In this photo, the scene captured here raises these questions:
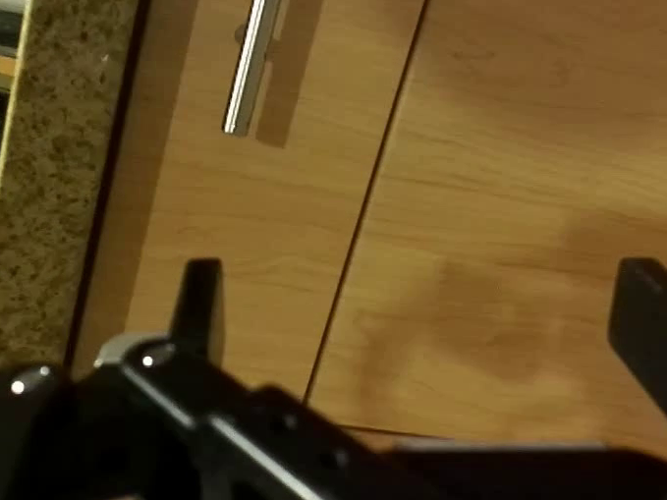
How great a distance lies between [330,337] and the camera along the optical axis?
1.237 ft

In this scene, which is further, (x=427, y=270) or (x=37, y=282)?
(x=427, y=270)

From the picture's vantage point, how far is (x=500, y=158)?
1.214 ft

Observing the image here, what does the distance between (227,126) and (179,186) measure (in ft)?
0.158

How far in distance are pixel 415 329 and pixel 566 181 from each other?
111mm

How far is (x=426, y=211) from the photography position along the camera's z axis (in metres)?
0.368

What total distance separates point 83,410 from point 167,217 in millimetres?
231

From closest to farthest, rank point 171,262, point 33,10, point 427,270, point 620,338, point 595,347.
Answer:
1. point 620,338
2. point 33,10
3. point 171,262
4. point 427,270
5. point 595,347

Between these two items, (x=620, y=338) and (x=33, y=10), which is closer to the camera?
(x=620, y=338)

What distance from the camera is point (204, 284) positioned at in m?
0.141

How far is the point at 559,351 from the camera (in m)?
0.419

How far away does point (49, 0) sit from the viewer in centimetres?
25.9

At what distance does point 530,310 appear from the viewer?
405mm

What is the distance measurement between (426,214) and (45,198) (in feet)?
0.605

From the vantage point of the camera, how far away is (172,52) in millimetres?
309

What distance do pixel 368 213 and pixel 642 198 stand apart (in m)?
0.155

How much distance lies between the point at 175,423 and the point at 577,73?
323 mm

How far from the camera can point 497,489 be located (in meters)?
0.092

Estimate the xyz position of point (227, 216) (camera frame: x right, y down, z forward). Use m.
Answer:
(-0.051, -0.016, 0.340)

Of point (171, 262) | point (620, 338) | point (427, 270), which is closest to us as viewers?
point (620, 338)

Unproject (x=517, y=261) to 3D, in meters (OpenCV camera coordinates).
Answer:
(0.097, 0.006, 0.393)

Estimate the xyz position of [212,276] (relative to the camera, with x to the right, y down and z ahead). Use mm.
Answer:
(-25, 5, 146)

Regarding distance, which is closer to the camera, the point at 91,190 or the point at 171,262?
the point at 91,190
